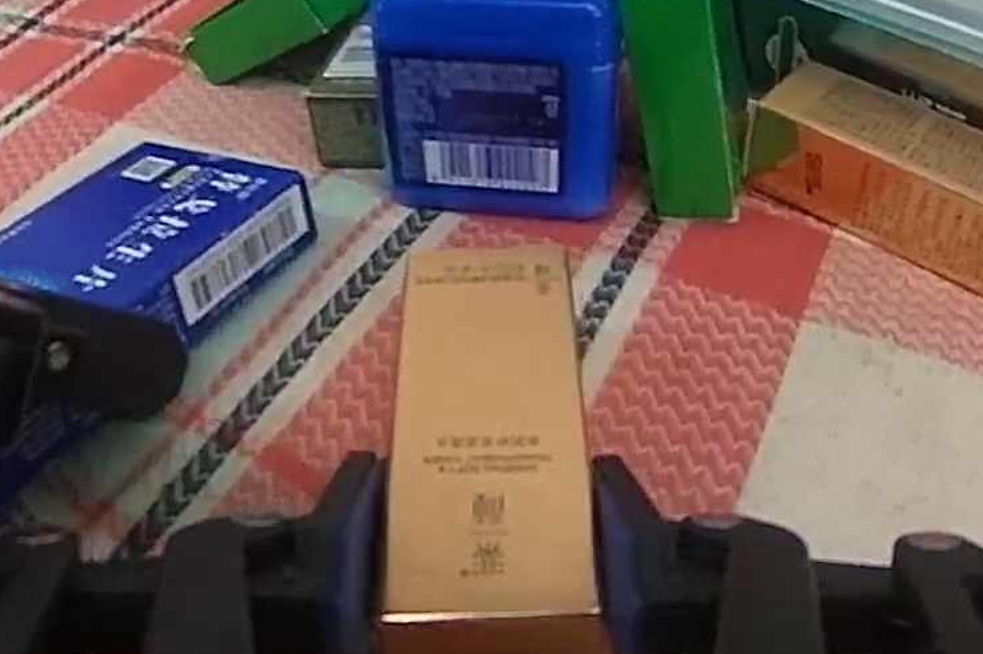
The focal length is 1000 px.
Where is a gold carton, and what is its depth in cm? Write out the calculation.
Pixel: (489, 453)
Edge pixels: (389, 477), (589, 465)
Size in the image = sqrt((589 - 389)**2 + (477 - 465)**2) = 200 px
Physical size ~ 2.7 cm
Depth = focal length * physical size / size in the image = 1000 * 2.7 / 200 = 13.5 cm
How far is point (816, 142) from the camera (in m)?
0.224
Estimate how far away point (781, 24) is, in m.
0.247
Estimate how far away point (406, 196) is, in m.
0.239
